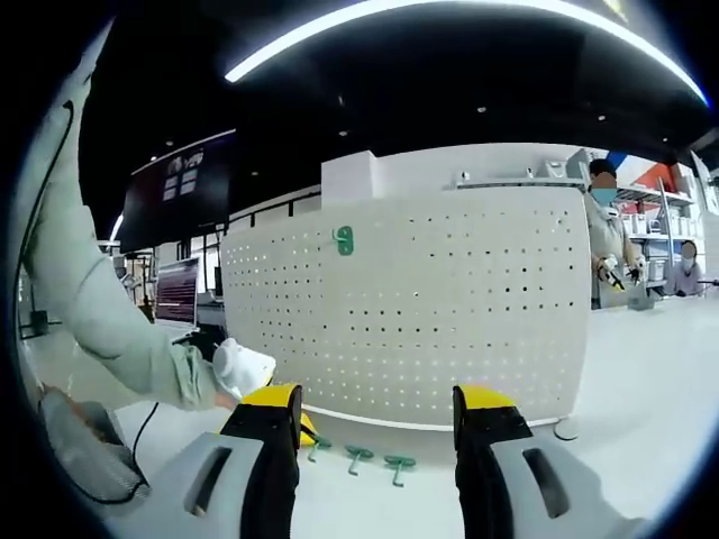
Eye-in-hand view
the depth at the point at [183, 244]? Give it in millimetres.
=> 694 mm
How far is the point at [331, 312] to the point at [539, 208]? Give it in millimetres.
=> 352 mm
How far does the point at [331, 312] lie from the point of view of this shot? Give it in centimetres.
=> 38 cm
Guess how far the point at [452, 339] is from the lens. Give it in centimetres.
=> 31 cm
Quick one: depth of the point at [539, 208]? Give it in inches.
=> 10 in
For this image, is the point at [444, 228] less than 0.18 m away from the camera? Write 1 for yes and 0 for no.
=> 0
